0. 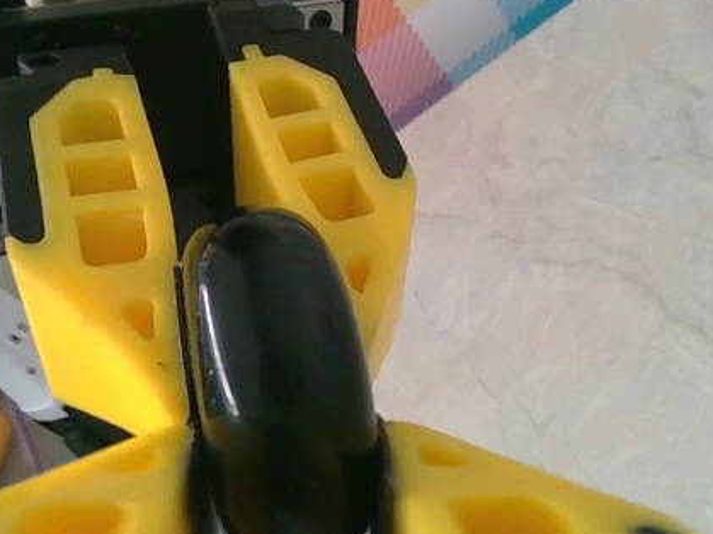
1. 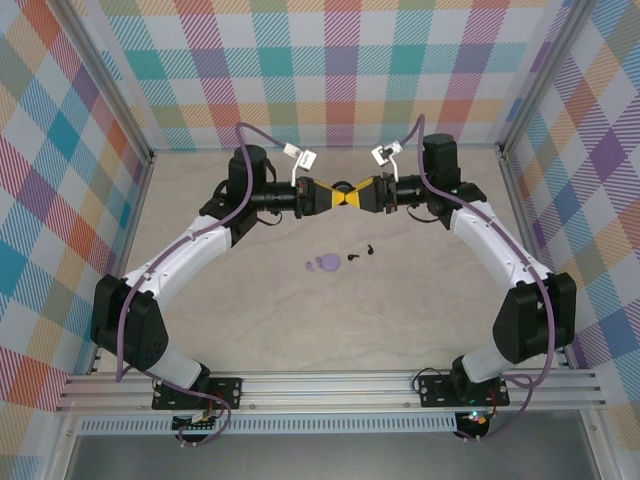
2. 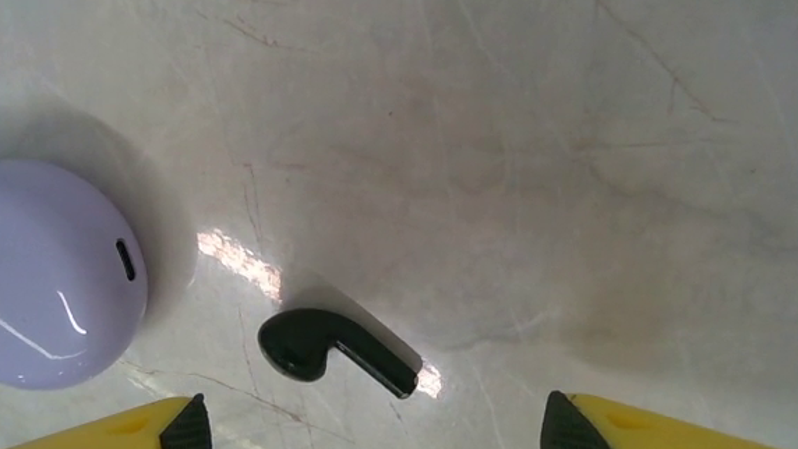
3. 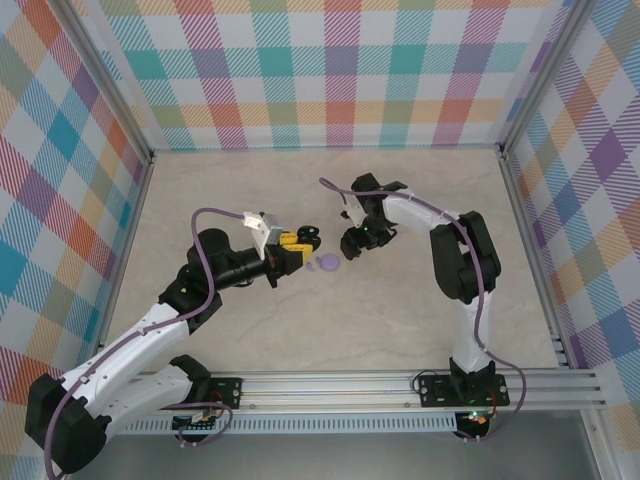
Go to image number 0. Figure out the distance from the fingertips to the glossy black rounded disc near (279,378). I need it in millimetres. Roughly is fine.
About 24 millimeters.
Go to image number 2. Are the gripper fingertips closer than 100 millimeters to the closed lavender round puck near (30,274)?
Yep.
